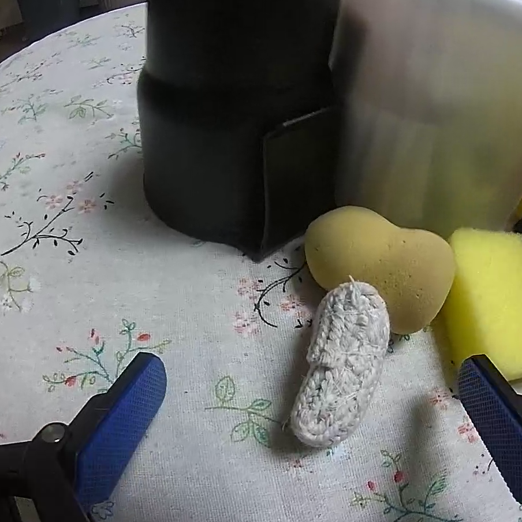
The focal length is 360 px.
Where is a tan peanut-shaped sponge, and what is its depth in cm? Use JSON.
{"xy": [380, 268], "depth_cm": 11.6}
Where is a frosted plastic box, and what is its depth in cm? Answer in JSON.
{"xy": [452, 100], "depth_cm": 10.8}
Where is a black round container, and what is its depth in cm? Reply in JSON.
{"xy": [235, 107], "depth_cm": 10.4}
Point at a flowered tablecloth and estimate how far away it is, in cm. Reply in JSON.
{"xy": [24, 246], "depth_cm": 12.5}
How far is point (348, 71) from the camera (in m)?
0.118
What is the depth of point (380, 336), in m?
0.104
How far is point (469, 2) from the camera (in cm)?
8.0
